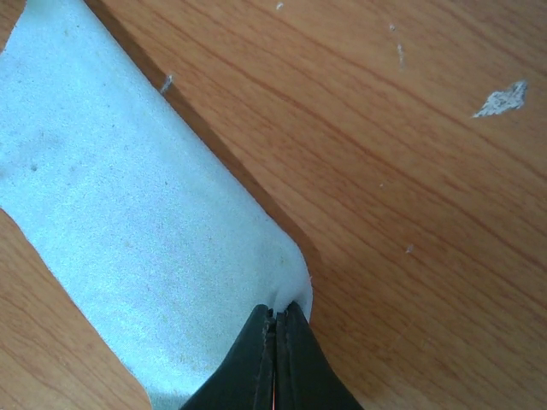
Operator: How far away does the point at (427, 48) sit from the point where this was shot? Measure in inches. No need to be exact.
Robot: 3
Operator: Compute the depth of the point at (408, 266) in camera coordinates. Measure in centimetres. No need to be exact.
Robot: 9
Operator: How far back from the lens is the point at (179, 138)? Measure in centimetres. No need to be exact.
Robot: 10
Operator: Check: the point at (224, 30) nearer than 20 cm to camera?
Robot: Yes
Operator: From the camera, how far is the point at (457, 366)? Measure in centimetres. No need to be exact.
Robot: 9
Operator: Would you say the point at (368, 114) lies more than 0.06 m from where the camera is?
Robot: Yes
